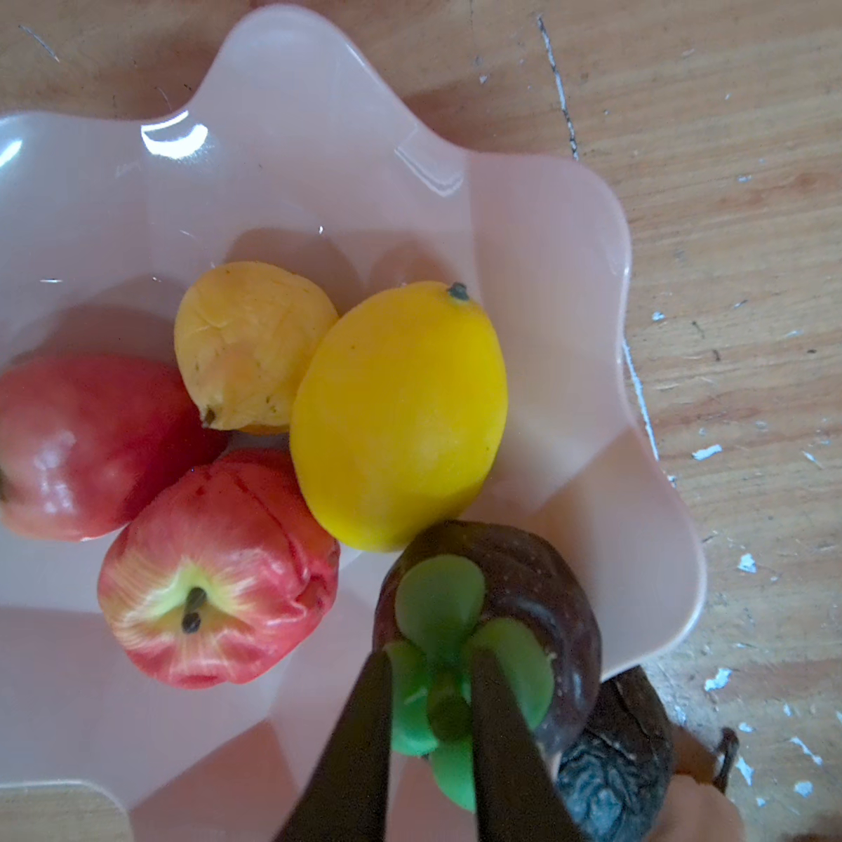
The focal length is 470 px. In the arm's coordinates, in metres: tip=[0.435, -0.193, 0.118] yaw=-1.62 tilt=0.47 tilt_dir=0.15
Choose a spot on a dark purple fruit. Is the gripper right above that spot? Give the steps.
Dark purple fruit: pixel (558, 621)
Going straight down, the gripper lands at: (423, 674)
Error right in the picture: about 0.029 m
Error up in the picture: about 0.007 m
Picture right, in the arm's axes = (cos(yaw), sin(yaw)) = (cos(-1.62), sin(-1.62)) = (-0.049, -0.999)
Picture up, in the arm's axes = (-sin(yaw), cos(yaw)) = (0.999, -0.049)
Move = error right * picture right + error up * picture up = 0.029 * (-0.049, -0.999) + 0.007 * (0.999, -0.049) = (0.006, -0.029) m
Target = tip + move = (0.435, -0.193) + (0.006, -0.029) = (0.441, -0.222) m
Length of the move = sqrt(0.006^2 + (-0.029)^2) = 0.030 m
Lined up (within 0.02 m)? 0.030 >= 0.02, so no
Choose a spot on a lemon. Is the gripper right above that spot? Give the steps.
Lemon: pixel (398, 417)
Going straight down, the gripper lands at: (423, 674)
Error right in the picture: about -0.008 m
Error up in the picture: about 0.049 m
Picture right, in the arm's axes = (cos(yaw), sin(yaw)) = (cos(-1.62), sin(-1.62)) = (-0.049, -0.999)
Picture up, in the arm's axes = (-sin(yaw), cos(yaw)) = (0.999, -0.049)
Move = error right * picture right + error up * picture up = -0.008 * (-0.049, -0.999) + 0.049 * (0.999, -0.049) = (0.049, 0.006) m
Target = tip + move = (0.435, -0.193) + (0.049, 0.006) = (0.484, -0.187) m
Length of the move = sqrt(0.049^2 + 0.006^2) = 0.049 m
Lined up (within 0.02 m)? 0.049 >= 0.02, so no
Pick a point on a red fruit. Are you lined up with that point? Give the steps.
Red fruit: pixel (78, 446)
Going straight down, the gripper lands at: (423, 674)
Error right in the picture: about -0.109 m
Error up in the picture: about 0.041 m
Picture right, in the arm's axes = (cos(yaw), sin(yaw)) = (cos(-1.62), sin(-1.62)) = (-0.049, -0.999)
Picture up, in the arm's axes = (-sin(yaw), cos(yaw)) = (0.999, -0.049)
Move = error right * picture right + error up * picture up = -0.109 * (-0.049, -0.999) + 0.041 * (0.999, -0.049) = (0.046, 0.107) m
Target = tip + move = (0.435, -0.193) + (0.046, 0.107) = (0.481, -0.086) m
Length of the move = sqrt(0.046^2 + 0.107^2) = 0.116 m
Lined up (within 0.02 m)? 0.116 >= 0.02, so no
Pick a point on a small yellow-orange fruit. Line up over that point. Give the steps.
Small yellow-orange fruit: pixel (253, 344)
Going straight down, the gripper lands at: (423, 674)
Error right in the picture: about -0.054 m
Error up in the picture: about 0.069 m
Picture right, in the arm's axes = (cos(yaw), sin(yaw)) = (cos(-1.62), sin(-1.62)) = (-0.049, -0.999)
Picture up, in the arm's axes = (-sin(yaw), cos(yaw)) = (0.999, -0.049)
Move = error right * picture right + error up * picture up = -0.054 * (-0.049, -0.999) + 0.069 * (0.999, -0.049) = (0.072, 0.051) m
Target = tip + move = (0.435, -0.193) + (0.072, 0.051) = (0.507, -0.142) m
Length of the move = sqrt(0.072^2 + 0.051^2) = 0.088 m
Already lined up (within 0.02 m)? 0.088 >= 0.02, so no
